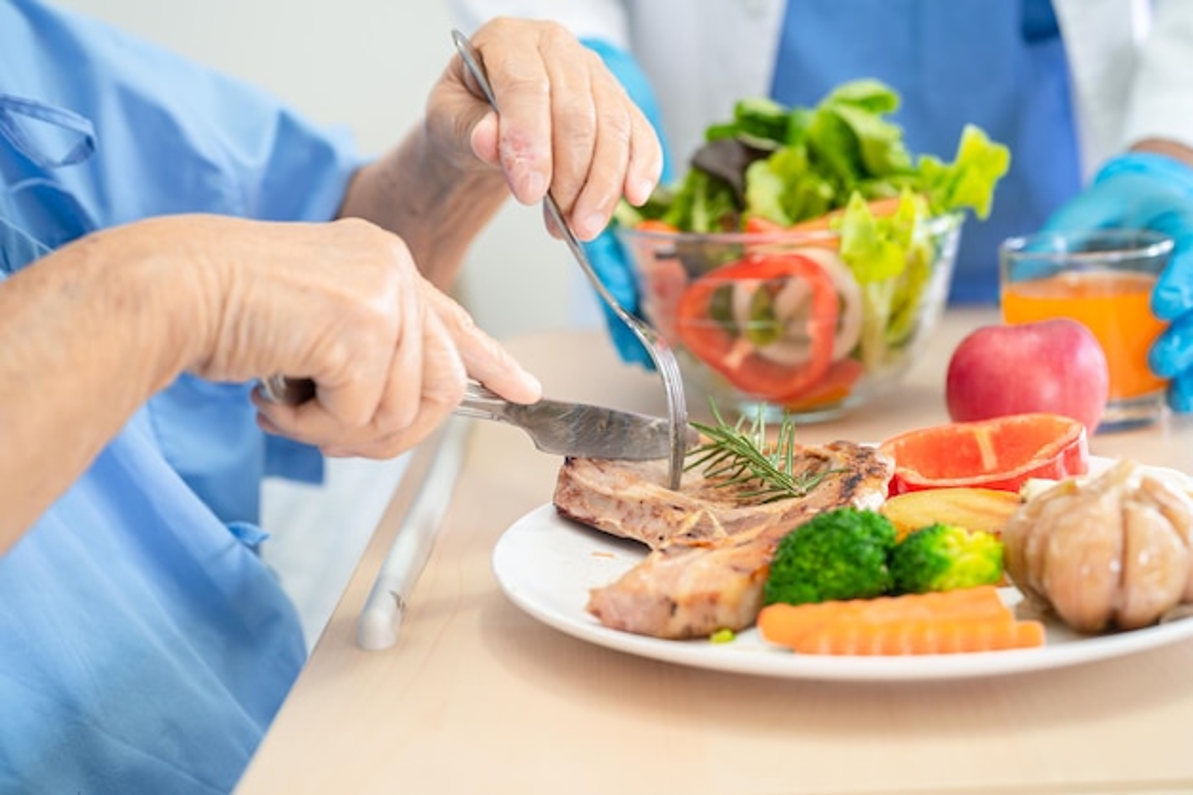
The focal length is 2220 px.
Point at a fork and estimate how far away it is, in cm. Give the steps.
Position in the image: (608, 298)
Edge pixels: (456, 31), (681, 473)
Size in pixels = √((681 − 456)² + (473 − 31)²) = 496 px
Real size ≈ 20.6 cm
Depth = focal length × real size / size in pixels = 2220 × 20.6 / 496 = 92.2 cm
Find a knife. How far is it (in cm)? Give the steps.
Position in the image: (544, 422)
Edge pixels: (262, 384), (696, 441)
Size in pixels = √((696 − 262)² + (441 − 384)²) = 438 px
Real size ≈ 17.8 cm
Depth = focal length × real size / size in pixels = 2220 × 17.8 / 438 = 90.2 cm
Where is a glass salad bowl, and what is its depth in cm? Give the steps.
Position in the image: (793, 311)
Edge pixels: (641, 311), (942, 307)
Size in pixels = √((942 − 641)² + (311 − 307)²) = 301 px
Real size ≈ 14.6 cm
Depth = focal length × real size / size in pixels = 2220 × 14.6 / 301 = 107.7 cm
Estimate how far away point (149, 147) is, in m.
1.105
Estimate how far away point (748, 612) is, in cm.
77.9
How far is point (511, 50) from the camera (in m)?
0.988
